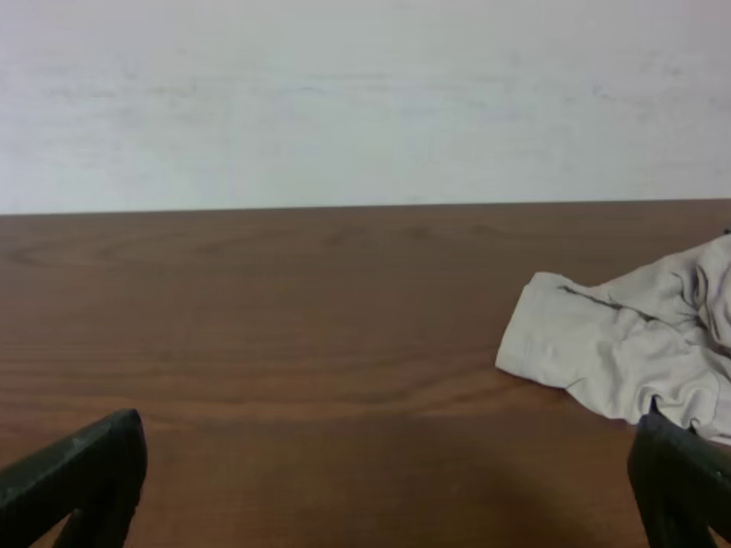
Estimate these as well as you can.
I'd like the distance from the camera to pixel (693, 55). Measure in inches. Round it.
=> 21
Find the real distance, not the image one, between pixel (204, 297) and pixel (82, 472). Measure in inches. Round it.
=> 15
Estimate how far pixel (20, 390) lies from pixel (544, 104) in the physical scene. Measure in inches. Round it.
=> 22
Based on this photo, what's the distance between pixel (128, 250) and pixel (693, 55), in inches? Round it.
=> 26
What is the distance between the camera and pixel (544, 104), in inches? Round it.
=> 22
